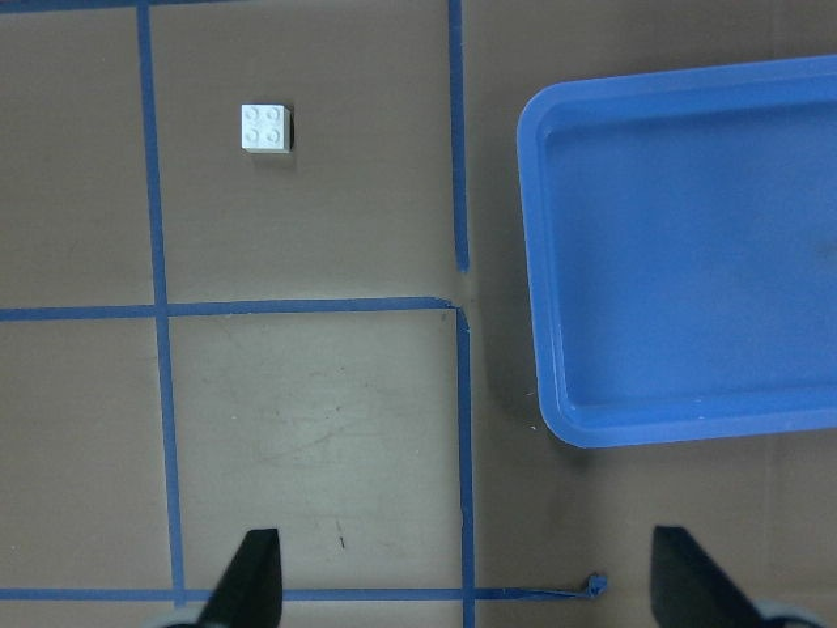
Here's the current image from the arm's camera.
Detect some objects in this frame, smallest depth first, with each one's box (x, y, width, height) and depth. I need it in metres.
- white toy brick: [241, 103, 51, 50]; 0.454 m
- blue plastic tray: [518, 56, 319, 390]; 0.464 m

